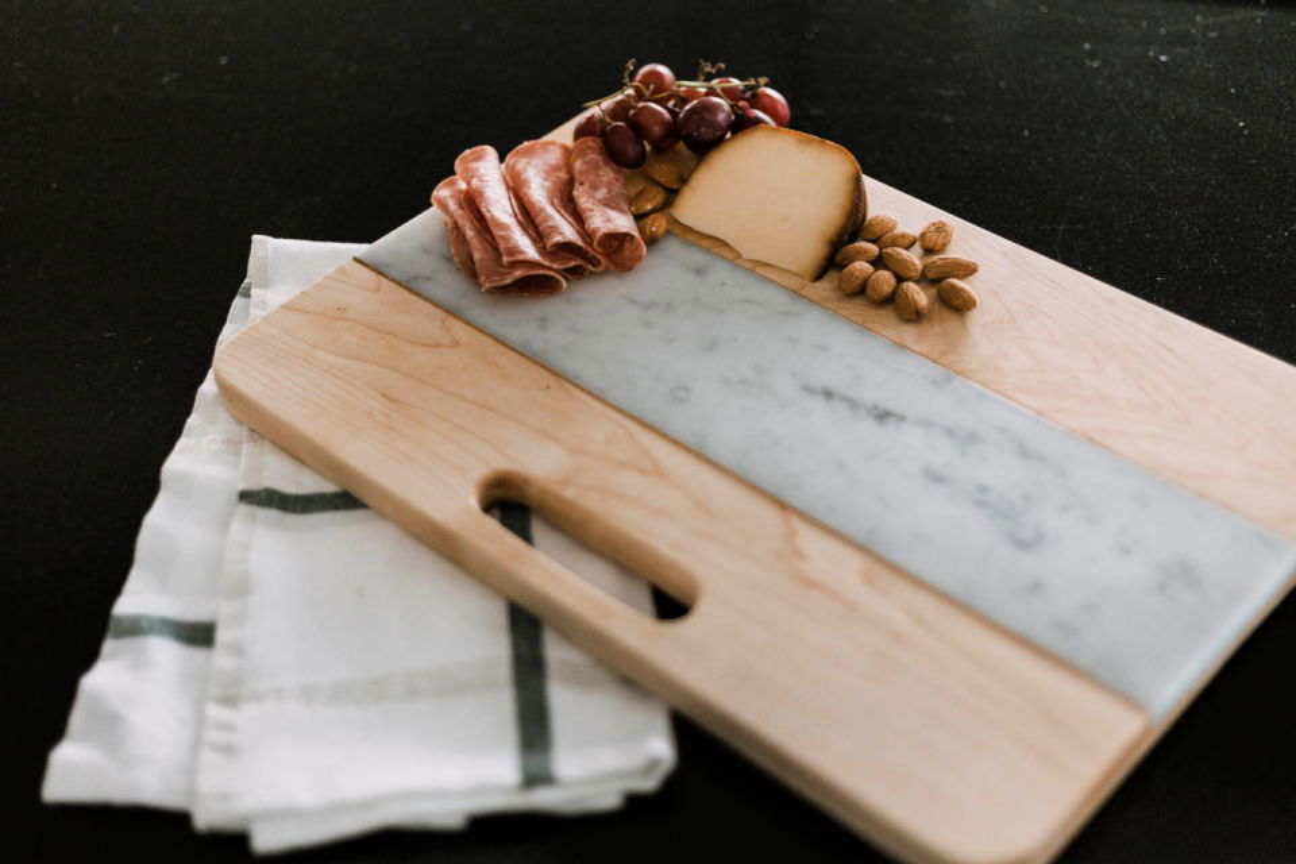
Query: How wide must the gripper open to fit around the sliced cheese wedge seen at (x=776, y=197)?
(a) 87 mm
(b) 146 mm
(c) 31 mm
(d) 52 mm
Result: a
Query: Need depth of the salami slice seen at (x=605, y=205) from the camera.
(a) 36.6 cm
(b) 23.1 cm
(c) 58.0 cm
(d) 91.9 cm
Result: d
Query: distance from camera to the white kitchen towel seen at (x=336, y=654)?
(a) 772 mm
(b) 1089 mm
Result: a
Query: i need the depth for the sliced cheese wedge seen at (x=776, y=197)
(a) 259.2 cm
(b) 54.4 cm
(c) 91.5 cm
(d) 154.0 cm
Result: c
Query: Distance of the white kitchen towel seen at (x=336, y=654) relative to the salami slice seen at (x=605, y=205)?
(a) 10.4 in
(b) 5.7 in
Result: a
